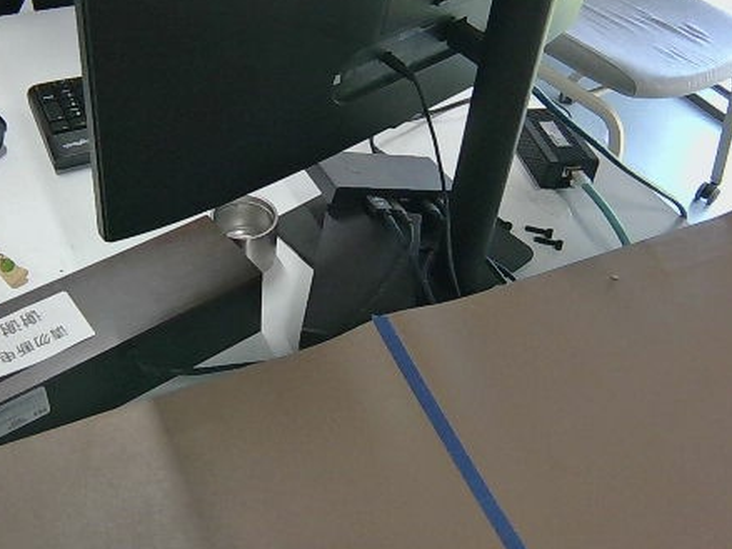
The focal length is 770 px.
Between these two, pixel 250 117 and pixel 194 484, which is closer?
pixel 194 484

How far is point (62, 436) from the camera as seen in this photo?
426 mm

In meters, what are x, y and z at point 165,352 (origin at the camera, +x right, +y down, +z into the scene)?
(-0.146, 0.057, 0.556)

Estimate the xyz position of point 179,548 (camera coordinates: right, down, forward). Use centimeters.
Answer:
(-9.5, 13.8, 39.2)

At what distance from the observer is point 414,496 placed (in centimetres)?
42.9

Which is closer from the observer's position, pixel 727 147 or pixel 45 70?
pixel 45 70

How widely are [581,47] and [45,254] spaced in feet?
4.454

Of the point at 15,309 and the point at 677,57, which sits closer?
the point at 15,309

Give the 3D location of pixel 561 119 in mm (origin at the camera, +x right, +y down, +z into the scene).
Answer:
(206, -165, 828)

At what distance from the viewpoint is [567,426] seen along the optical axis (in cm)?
47.3

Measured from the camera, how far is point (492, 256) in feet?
2.318

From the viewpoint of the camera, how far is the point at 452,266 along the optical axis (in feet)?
1.924

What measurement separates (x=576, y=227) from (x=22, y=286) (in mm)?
508

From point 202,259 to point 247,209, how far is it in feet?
0.285

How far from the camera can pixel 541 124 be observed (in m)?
0.813

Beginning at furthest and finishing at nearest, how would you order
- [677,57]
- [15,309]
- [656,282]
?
1. [677,57]
2. [656,282]
3. [15,309]

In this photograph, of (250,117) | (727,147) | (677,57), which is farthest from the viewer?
(727,147)

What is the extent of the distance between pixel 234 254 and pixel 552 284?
0.235 meters

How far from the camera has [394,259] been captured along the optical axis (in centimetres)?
64.4

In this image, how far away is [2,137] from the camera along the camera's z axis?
0.738 meters

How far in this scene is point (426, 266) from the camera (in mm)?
652

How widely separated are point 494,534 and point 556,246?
37.2cm

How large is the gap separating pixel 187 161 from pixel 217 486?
0.647ft
